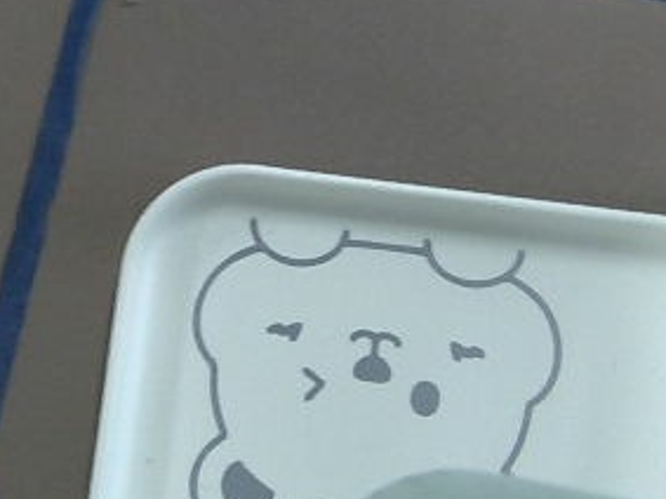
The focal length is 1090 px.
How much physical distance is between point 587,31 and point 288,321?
12.3cm

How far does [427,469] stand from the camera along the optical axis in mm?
317

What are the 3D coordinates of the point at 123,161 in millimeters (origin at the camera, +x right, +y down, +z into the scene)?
(-61, -26, 314)

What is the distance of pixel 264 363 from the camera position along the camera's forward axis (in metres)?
0.31

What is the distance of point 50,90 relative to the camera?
0.31m

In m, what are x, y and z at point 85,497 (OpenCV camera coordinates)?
(-0.070, 0.070, 0.310)

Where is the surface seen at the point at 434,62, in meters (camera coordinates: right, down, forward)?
(0.030, -0.055, 0.323)

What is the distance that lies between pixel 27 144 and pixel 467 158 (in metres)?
0.13

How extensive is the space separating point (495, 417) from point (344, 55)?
0.11m

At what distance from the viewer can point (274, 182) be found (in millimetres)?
310

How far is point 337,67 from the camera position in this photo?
0.32 meters

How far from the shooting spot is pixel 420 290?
31.8 centimetres

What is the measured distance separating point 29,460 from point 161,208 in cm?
8.1

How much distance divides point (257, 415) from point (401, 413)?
0.04 meters

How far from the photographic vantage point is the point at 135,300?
12.05 inches

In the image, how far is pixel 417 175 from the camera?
12.64 inches

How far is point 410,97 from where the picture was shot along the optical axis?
322 millimetres

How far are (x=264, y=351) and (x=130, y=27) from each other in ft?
0.34
